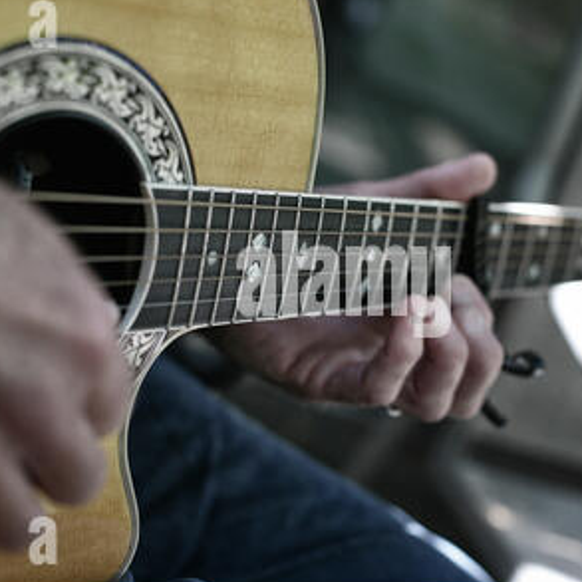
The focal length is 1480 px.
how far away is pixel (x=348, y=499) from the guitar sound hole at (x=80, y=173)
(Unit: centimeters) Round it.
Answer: 38cm
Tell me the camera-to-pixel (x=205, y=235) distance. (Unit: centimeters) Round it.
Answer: 76cm
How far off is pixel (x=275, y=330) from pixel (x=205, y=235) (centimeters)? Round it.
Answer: 23cm
